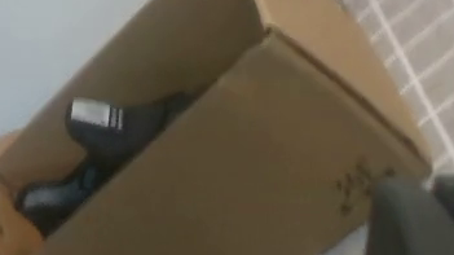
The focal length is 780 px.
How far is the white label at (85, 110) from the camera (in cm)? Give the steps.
True size ≈ 3.0 cm
Edge pixels: (71, 108), (110, 115)
Size in the image = √((110 − 71)² + (115 − 108)²) = 40 px
Depth = focal length × true size ÷ size in the image = 780 × 3.0 ÷ 40 = 58.5 cm
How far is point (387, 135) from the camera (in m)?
0.39
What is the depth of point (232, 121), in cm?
37.8
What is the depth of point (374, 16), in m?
0.57
